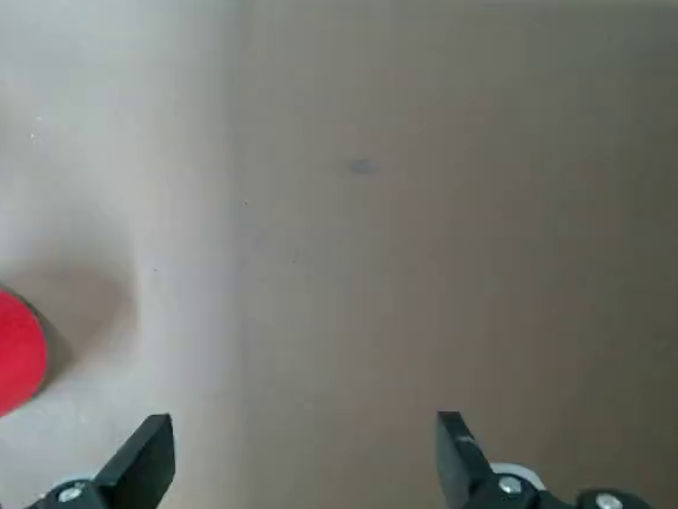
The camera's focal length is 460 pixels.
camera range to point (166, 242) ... 24.5 inches
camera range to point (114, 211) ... 24.3 inches
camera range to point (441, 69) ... 24.1 inches
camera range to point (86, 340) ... 24.7 inches
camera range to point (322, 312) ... 24.8 inches
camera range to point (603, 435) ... 25.6 inches
